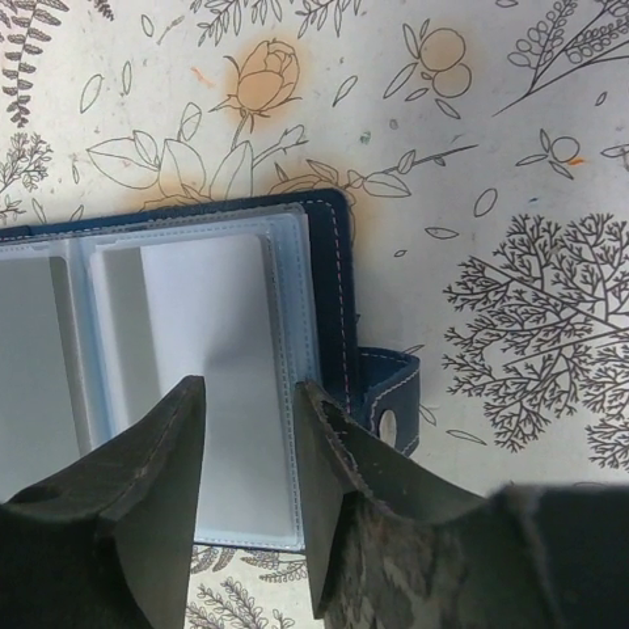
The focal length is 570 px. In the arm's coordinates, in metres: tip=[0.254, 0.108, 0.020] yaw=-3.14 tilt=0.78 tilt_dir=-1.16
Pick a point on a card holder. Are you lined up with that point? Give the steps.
Card holder: pixel (81, 311)
Spot straight below the gripper: (259, 382)
Gap right in the picture ≈ -0.056 m
Gap up in the picture ≈ 0.018 m
Picture right, in the arm's axes = (cos(yaw), sin(yaw)) = (cos(-3.14), sin(-3.14)) = (-1.000, -0.002)
Picture up, in the arm's axes = (-sin(yaw), cos(yaw)) = (0.002, -1.000)
Move = gap right * picture right + gap up * picture up = -0.056 * (-1.000, -0.002) + 0.018 * (0.002, -1.000) = (0.056, -0.018) m
Target = tip + move = (0.254, 0.108) + (0.056, -0.018) = (0.310, 0.090) m
Length of the move = sqrt(0.056^2 + (-0.018)^2) = 0.059 m
Lined up (within 0.02 m)? 0.059 >= 0.02, so no
